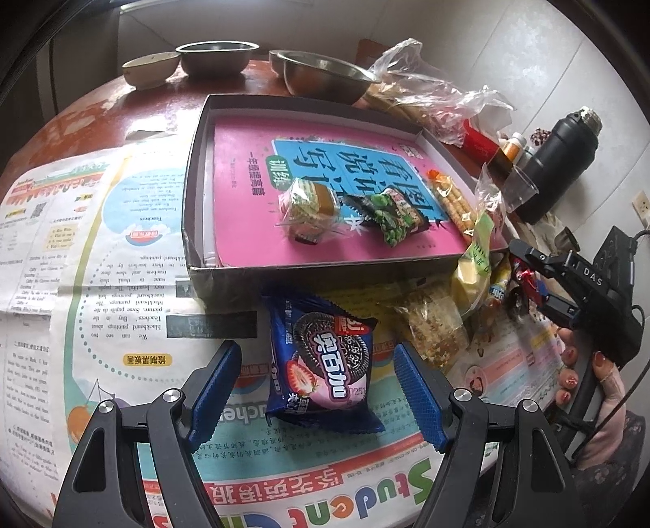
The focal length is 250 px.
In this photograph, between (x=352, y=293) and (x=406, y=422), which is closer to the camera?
(x=406, y=422)

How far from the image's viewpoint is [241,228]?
0.155 meters

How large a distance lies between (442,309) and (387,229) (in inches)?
2.55

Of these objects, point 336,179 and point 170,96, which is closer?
point 336,179

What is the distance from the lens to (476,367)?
0.165 metres

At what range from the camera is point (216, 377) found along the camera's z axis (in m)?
0.084

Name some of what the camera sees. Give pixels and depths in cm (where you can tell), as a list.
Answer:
- newspaper (122, 324): 11.0 cm
- box (195, 210)
- blue cookie pack (325, 361): 11.4 cm

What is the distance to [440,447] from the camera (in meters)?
0.058

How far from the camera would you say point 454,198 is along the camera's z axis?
21.7cm

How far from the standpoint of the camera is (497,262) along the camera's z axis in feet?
0.692

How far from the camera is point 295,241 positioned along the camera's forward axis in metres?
0.162

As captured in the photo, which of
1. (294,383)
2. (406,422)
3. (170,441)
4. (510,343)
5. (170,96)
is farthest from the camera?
(170,96)

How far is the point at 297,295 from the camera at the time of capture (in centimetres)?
13.0

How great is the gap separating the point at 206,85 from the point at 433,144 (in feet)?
1.247

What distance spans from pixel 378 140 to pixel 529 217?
351 mm

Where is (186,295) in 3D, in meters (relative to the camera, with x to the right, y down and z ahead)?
(-0.078, 0.010, 0.132)

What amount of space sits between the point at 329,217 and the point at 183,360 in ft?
0.382

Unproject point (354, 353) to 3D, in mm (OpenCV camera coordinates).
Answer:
(17, 37, 120)
